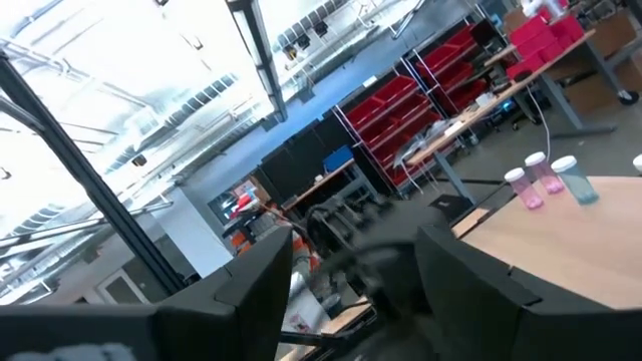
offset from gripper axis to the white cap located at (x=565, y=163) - right: 30.1 centimetres, down: 6.7 centimetres
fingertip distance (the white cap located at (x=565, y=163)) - 43.0 centimetres
